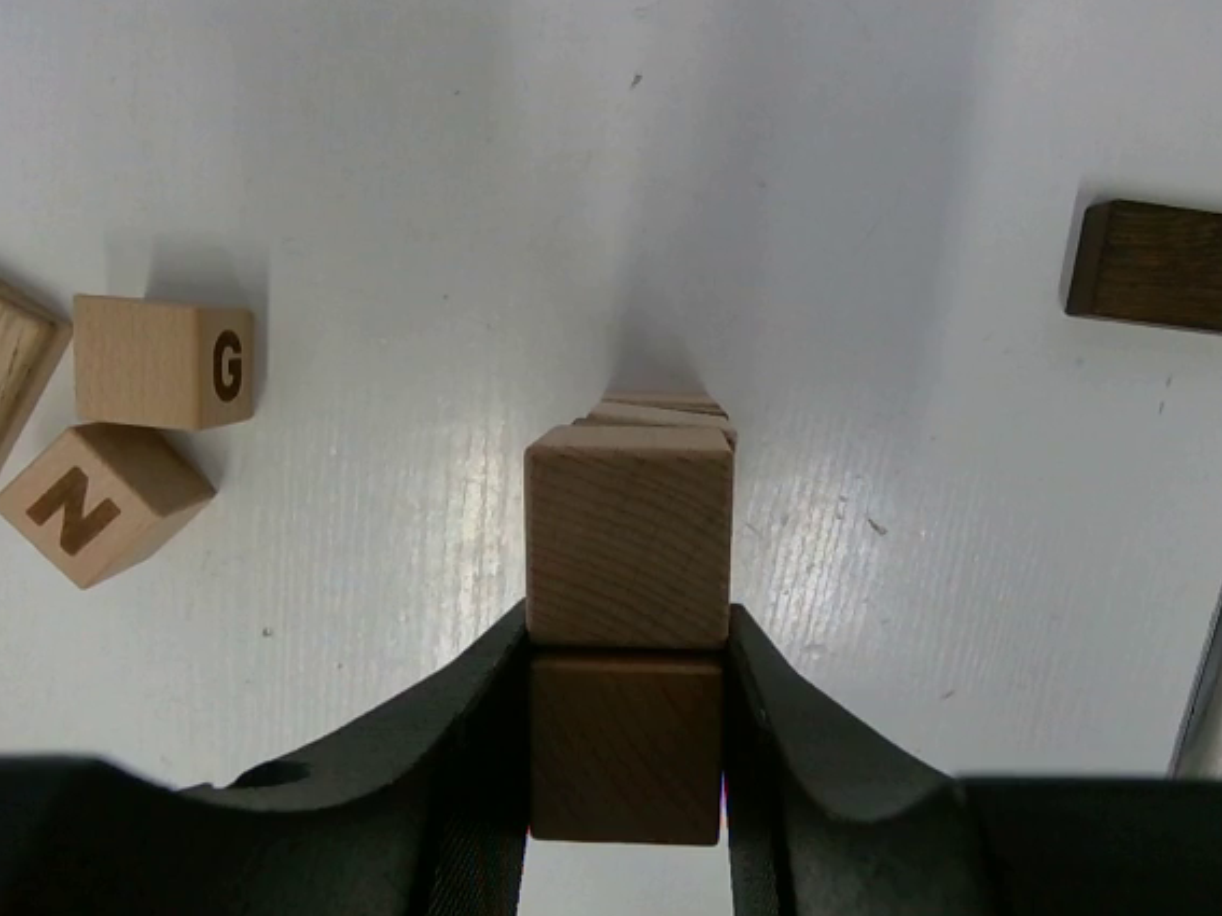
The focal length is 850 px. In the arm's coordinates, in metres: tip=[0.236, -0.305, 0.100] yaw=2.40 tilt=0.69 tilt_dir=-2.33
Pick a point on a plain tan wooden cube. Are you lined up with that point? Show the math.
Plain tan wooden cube: at (626, 748)
Going straight down, the gripper lands at: (631, 616)
Error right in the picture ≈ 0.000 m
Error up in the picture ≈ -0.012 m
Picture right, in the arm's axes = (cos(yaw), sin(yaw)) = (cos(2.40), sin(2.40)) = (-0.737, 0.675)
Picture up, in the arm's axes = (-sin(yaw), cos(yaw)) = (-0.675, -0.737)
Move = error right × picture right + error up × picture up = 0.000 × (-0.737, 0.675) + (-0.012) × (-0.675, -0.737) = (0.008, 0.009) m
Goal = tip + move = (0.236, -0.305) + (0.008, 0.009) = (0.244, -0.296) m
Distance to move = √(0.008² + 0.009²) = 0.012 m
Lined up (within 0.02 m)? 0.012 < 0.02, so yes
